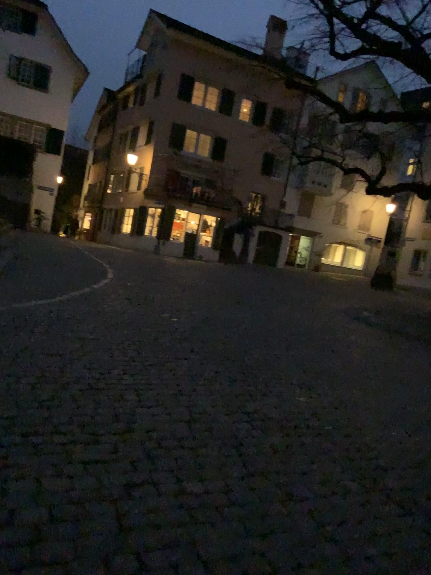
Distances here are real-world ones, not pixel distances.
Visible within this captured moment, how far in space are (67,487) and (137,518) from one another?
38cm

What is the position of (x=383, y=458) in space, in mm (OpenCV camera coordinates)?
(1188, 1243, 3336)

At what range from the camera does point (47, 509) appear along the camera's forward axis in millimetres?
2055

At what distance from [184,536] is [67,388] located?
1.80 meters

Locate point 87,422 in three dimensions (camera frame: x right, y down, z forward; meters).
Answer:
(-0.81, 0.90, 3.02)

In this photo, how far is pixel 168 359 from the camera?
4.90 meters

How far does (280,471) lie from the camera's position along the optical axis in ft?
9.32

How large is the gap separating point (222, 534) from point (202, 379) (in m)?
2.31

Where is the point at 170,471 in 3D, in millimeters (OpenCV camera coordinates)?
(-241, 1037, 2588)

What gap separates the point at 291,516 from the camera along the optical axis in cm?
236

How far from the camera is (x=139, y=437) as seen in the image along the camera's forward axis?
293cm

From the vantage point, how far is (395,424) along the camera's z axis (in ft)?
13.5

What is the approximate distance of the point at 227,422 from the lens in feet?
11.4

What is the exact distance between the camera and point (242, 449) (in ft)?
10.0

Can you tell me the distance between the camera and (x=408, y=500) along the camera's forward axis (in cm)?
274
